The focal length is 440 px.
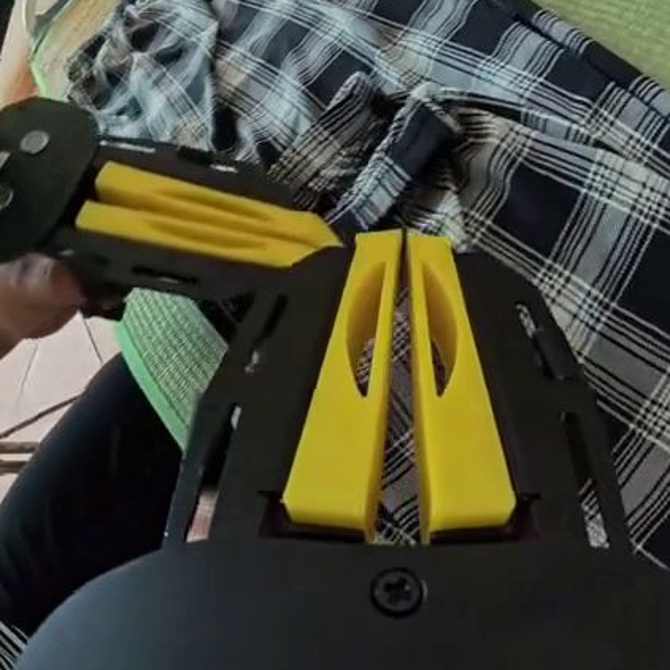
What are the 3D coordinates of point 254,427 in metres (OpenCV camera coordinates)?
(-0.014, 0.016, 0.076)

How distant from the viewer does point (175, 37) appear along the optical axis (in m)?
0.348

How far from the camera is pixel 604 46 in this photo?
172mm

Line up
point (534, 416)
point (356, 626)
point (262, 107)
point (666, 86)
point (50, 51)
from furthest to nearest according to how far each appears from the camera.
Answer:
point (50, 51)
point (262, 107)
point (666, 86)
point (534, 416)
point (356, 626)

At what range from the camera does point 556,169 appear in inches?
6.96

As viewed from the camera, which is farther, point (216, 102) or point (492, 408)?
point (216, 102)

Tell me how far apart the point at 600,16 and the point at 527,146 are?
9.8 centimetres

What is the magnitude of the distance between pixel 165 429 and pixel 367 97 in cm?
25.5

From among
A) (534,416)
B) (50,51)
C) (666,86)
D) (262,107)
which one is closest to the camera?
(534,416)

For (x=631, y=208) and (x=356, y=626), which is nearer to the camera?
(x=356, y=626)

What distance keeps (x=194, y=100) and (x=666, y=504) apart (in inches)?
15.88

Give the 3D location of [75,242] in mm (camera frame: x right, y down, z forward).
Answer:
(-89, -28, 137)

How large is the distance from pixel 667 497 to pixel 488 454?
143 millimetres

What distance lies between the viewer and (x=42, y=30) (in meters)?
0.615

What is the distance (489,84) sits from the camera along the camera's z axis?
198mm

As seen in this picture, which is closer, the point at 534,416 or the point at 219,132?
the point at 534,416

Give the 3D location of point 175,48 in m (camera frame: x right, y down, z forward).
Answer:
(-0.157, -0.253, 0.344)

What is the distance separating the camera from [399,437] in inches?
8.08

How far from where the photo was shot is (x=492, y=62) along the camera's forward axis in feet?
0.642

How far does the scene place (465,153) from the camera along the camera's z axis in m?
0.203

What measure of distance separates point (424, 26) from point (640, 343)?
0.717ft

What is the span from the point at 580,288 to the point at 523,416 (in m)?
0.128

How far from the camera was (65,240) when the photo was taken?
5.39 inches
